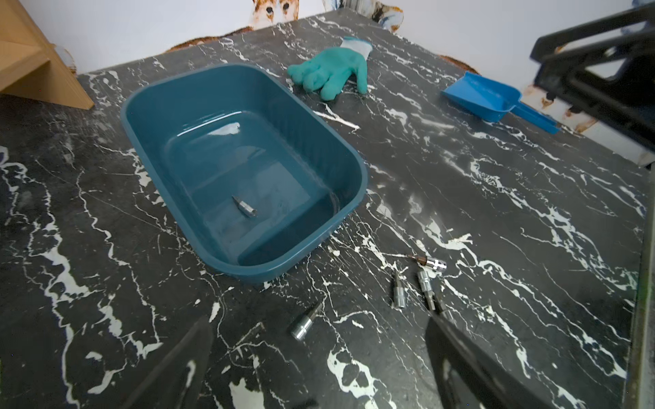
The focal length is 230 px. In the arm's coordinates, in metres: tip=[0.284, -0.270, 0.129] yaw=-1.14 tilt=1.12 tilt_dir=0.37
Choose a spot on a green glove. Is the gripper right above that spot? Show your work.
Green glove: at (326, 73)
Spot straight below the gripper: (302, 356)
Gap right in the picture ≈ 0.020 m
Gap up in the picture ≈ 0.385 m
Picture right, in the arm's axes = (cos(yaw), sin(yaw)) = (cos(-1.14), sin(-1.14)) = (0.418, -0.909)
Picture up, in the arm's axes = (-sin(yaw), cos(yaw)) = (0.909, 0.418)
Move = gap right × picture right + gap up × picture up = 0.020 × (0.418, -0.909) + 0.385 × (0.909, 0.418) = (0.358, 0.143) m
New position = tip + move = (0.284, -0.270) + (0.358, 0.143) = (0.642, -0.127) m
Length of the move = √(0.358² + 0.143²) = 0.386 m
Lined up (within 0.02 m)? 0.386 ≥ 0.02, so no
